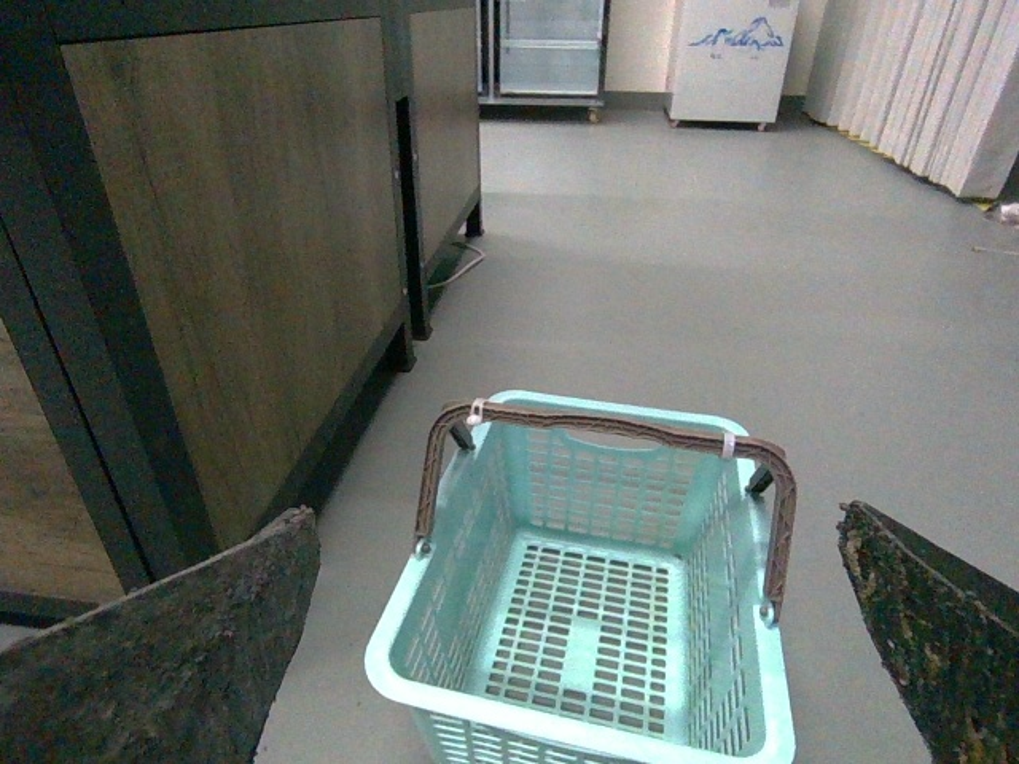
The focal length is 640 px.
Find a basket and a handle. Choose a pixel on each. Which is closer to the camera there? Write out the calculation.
Basket: pixel (581, 613), depth ≈ 70.4 cm
Handle: pixel (755, 449), depth ≈ 46.0 cm
Comparison: 46.0 < 70.4
Closer to the camera: handle
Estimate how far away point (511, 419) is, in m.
0.502
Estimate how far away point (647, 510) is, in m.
0.743
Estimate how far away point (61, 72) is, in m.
0.369
